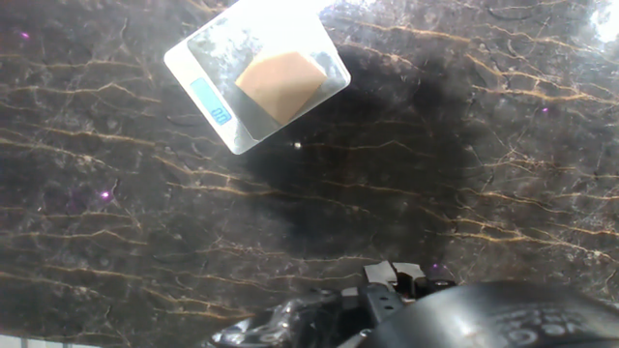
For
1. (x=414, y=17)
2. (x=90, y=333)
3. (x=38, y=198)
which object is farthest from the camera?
(x=90, y=333)

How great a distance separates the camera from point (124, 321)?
47.3cm

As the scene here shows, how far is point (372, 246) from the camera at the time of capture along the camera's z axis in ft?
1.470

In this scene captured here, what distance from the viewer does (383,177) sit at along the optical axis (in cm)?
42.2

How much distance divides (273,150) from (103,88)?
0.520ft

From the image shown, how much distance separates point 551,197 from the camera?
43.4cm

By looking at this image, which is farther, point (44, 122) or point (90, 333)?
point (90, 333)

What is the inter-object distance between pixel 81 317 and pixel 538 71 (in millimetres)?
517

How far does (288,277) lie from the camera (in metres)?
0.458

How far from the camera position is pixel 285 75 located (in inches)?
12.63

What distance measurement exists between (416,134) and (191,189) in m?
0.220

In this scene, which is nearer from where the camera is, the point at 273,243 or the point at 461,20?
the point at 461,20

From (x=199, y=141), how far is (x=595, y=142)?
1.219 ft

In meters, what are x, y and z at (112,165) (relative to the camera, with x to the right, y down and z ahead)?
(-0.191, -0.011, 0.414)

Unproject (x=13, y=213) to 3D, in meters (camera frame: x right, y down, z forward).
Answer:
(-0.297, 0.035, 0.430)

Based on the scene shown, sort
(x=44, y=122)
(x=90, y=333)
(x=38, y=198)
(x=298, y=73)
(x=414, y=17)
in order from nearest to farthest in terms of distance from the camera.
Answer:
1. (x=298, y=73)
2. (x=414, y=17)
3. (x=44, y=122)
4. (x=38, y=198)
5. (x=90, y=333)

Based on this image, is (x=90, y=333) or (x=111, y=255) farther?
(x=90, y=333)

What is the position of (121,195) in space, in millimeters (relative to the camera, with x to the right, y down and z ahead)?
(-188, 18, 425)

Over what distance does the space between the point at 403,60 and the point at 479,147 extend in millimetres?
111

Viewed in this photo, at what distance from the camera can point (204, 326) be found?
477 millimetres

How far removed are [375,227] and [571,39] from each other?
9.55 inches

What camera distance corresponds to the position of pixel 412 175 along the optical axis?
0.422 m

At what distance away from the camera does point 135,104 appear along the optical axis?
1.293 feet
